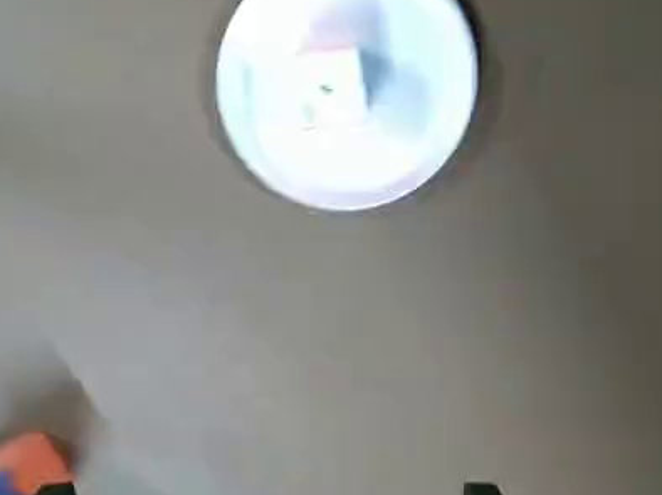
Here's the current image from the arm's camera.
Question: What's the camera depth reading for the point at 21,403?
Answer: 56.7 cm

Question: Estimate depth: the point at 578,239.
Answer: 51.4 cm

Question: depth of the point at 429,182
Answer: 50.6 cm

